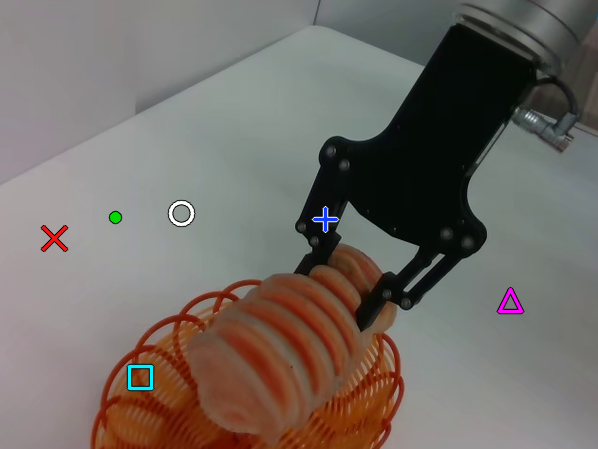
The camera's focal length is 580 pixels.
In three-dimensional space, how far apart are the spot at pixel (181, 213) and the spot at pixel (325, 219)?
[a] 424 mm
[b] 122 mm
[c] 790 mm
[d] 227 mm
[d]
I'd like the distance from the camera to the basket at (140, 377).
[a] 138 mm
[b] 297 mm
[b]
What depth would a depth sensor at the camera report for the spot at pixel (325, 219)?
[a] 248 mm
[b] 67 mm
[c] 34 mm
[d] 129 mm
[a]
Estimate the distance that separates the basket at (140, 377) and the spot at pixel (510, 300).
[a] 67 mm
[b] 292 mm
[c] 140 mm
[b]
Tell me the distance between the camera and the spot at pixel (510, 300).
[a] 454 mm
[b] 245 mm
[a]
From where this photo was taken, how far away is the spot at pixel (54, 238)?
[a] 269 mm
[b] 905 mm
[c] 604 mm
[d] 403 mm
[d]
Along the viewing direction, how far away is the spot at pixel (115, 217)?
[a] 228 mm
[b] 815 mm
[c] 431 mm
[c]
